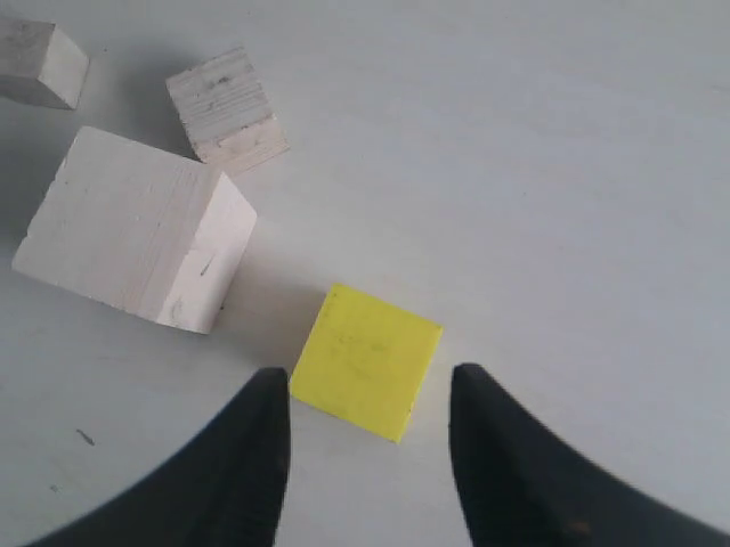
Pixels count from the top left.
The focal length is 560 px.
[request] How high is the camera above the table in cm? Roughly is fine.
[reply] 34 cm
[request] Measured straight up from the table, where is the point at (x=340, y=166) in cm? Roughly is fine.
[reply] 0 cm
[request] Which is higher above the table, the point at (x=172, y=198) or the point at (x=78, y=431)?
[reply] the point at (x=172, y=198)
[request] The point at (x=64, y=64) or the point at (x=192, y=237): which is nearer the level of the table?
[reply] the point at (x=64, y=64)
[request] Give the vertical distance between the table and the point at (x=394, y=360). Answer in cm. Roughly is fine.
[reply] 6 cm
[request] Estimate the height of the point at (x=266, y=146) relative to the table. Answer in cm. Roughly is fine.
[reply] 2 cm
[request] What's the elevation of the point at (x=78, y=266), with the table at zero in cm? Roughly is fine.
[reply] 8 cm
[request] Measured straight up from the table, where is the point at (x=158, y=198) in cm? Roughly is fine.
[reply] 8 cm
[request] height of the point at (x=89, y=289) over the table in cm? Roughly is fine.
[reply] 8 cm
